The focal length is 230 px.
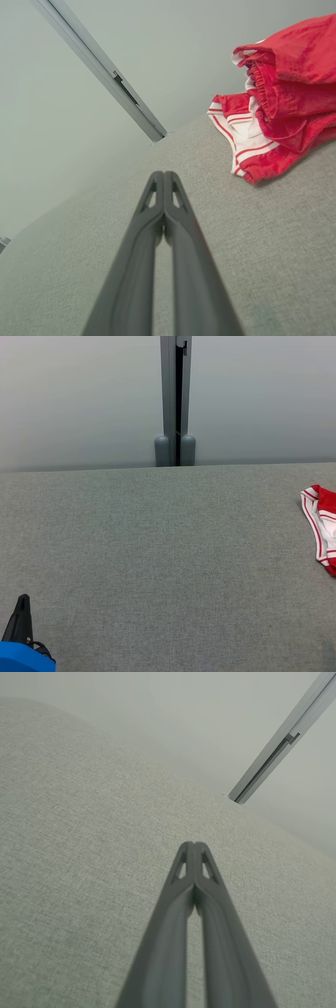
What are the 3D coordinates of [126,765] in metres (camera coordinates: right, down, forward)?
(-0.063, -0.117, 0.364)

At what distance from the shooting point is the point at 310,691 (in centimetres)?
51.3

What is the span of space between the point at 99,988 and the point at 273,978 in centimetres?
15.7

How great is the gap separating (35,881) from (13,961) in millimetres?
58

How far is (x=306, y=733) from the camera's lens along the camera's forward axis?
572 mm

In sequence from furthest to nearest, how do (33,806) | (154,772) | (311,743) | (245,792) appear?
(245,792), (311,743), (154,772), (33,806)

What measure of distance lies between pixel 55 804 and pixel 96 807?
40mm

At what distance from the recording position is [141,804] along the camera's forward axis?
30.2cm

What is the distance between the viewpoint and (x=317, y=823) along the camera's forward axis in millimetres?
727

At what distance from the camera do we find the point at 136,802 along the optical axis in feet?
0.99

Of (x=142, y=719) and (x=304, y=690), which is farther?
(x=142, y=719)

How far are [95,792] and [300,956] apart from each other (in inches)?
11.80

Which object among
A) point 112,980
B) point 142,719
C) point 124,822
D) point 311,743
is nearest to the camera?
point 112,980

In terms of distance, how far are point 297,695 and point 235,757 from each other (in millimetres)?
224

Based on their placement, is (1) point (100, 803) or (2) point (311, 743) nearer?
(1) point (100, 803)

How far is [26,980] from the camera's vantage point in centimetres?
15.3

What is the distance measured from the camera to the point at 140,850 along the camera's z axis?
0.813ft

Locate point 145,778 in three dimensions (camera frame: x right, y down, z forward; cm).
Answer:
(-3.4, -9.5, 35.6)

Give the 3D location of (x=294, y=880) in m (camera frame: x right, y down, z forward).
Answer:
(0.191, 0.061, 0.323)

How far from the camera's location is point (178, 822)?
1.001 ft

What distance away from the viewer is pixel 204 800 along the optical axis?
38.7cm

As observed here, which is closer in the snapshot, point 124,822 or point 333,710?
point 124,822

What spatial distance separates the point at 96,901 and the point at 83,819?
0.302 ft
